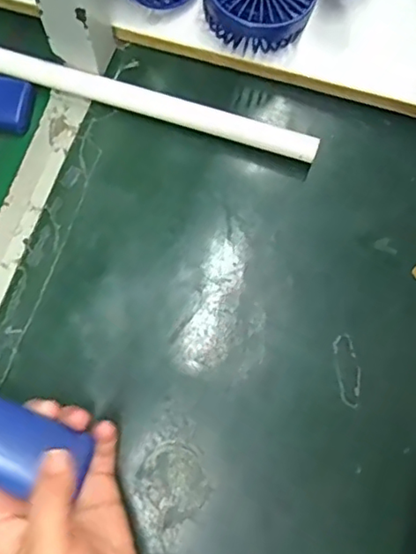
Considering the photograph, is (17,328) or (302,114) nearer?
(17,328)

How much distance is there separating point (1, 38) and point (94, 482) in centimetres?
38.4

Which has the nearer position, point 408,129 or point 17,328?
point 17,328

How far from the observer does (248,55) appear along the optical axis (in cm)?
46.6

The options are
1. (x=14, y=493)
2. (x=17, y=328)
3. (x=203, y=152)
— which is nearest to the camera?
(x=14, y=493)

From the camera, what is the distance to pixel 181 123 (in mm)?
470

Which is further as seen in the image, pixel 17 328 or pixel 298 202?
pixel 298 202

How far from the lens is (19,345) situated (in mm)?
428

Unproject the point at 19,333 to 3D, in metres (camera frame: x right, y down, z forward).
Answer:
(-0.137, 0.040, 0.429)

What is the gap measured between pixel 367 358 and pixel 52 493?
0.807 feet

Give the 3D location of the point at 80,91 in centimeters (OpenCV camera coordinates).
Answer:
(-10.5, -15.3, 46.9)

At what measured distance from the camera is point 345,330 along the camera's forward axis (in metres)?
0.452

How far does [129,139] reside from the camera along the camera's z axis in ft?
1.552

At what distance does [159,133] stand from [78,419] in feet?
0.787

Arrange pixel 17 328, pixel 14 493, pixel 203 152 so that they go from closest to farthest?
pixel 14 493 < pixel 17 328 < pixel 203 152

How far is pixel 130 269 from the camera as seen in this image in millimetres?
448

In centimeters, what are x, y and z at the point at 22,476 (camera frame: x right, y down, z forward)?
(-9.8, 10.5, 32.0)

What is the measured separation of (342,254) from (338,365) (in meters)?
0.086

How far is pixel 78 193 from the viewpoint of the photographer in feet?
1.498

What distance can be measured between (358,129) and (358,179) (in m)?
0.043

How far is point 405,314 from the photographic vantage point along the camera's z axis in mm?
458

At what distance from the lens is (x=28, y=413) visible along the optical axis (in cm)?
34.3

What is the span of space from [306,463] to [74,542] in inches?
7.12
